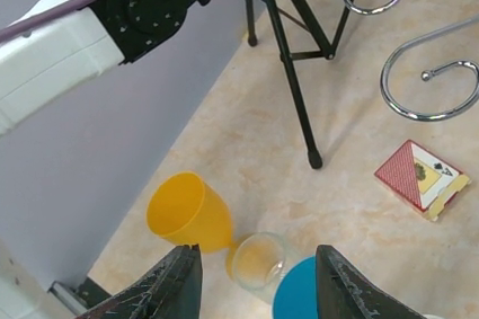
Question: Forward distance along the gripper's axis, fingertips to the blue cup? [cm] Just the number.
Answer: 12.0

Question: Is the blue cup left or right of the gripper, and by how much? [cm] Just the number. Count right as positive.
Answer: 2.9

